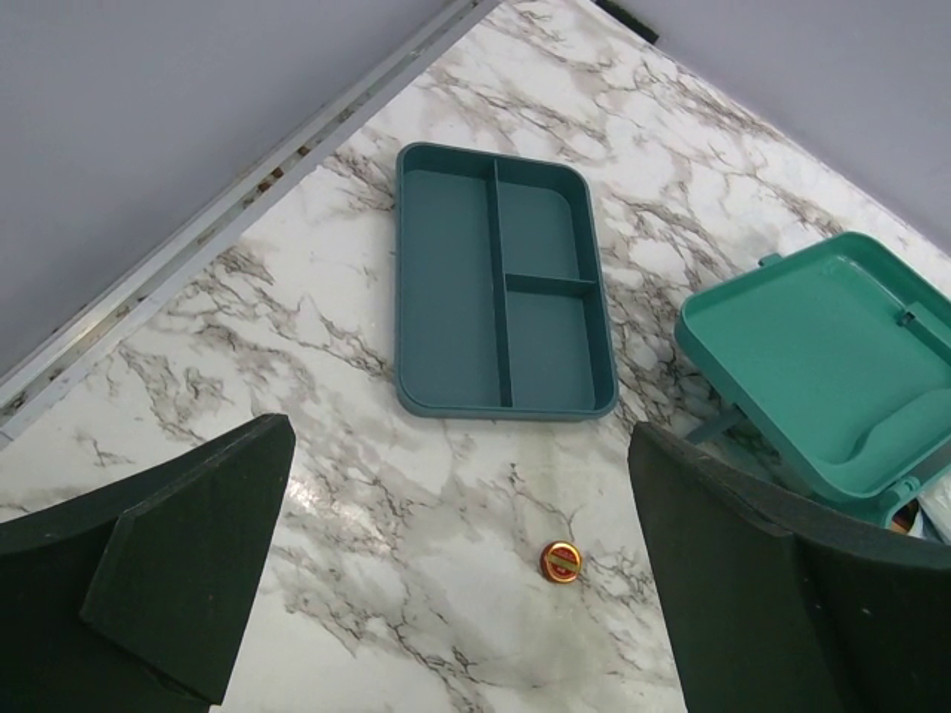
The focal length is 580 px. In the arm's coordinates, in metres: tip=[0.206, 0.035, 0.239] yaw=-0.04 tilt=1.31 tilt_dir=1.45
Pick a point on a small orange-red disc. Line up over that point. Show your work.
Small orange-red disc: pixel (559, 557)
Going straight down, the gripper lands at: (364, 544)
Offset right in the picture ≈ 0.123 m
Offset up in the picture ≈ -0.006 m
Picture right, in the arm's axes = (cos(yaw), sin(yaw)) = (cos(-0.04), sin(-0.04)) = (0.999, -0.040)
Picture up, in the arm's axes = (-sin(yaw), cos(yaw)) = (0.040, 0.999)
Move = offset right × picture right + offset up × picture up = 0.123 × (0.999, -0.040) + (-0.006) × (0.040, 0.999) = (0.123, -0.011) m
New position = tip + move = (0.206, 0.035) + (0.123, -0.011) = (0.329, 0.024) m
Distance to move = √(0.123² + (-0.011)²) = 0.123 m
Lined up to begin with (within 0.02 m)? 0.123 ≥ 0.02, so no
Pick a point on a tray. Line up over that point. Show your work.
Tray: pixel (502, 334)
Going straight down, the gripper lands at: (364, 544)
Offset right in the picture ≈ 0.087 m
Offset up in the picture ≈ 0.148 m
Picture right, in the arm's axes = (cos(yaw), sin(yaw)) = (cos(-0.04), sin(-0.04)) = (0.999, -0.040)
Picture up, in the arm's axes = (-sin(yaw), cos(yaw)) = (0.040, 0.999)
Move = offset right × picture right + offset up × picture up = 0.087 × (0.999, -0.040) + 0.148 × (0.040, 0.999) = (0.093, 0.144) m
New position = tip + move = (0.206, 0.035) + (0.093, 0.144) = (0.299, 0.179) m
Distance to move = √(0.093² + 0.144²) = 0.171 m
Lined up to begin with (within 0.02 m)? 0.171 ≥ 0.02, so no
